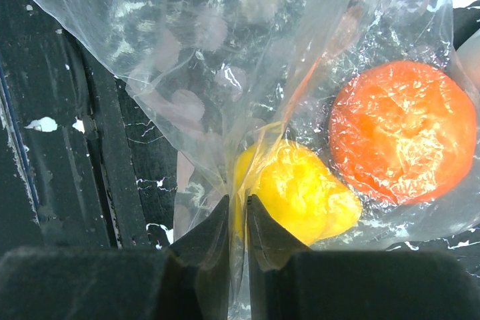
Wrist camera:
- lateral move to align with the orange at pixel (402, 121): 9 cm to the right
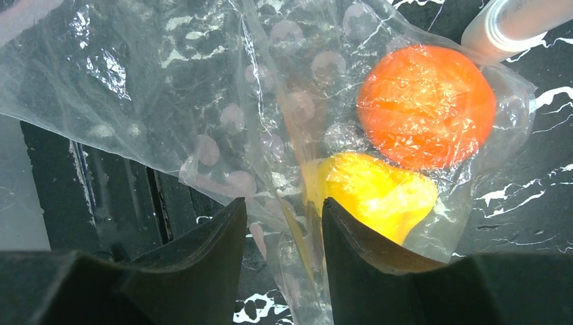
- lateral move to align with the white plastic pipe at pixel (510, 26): 12 cm to the right
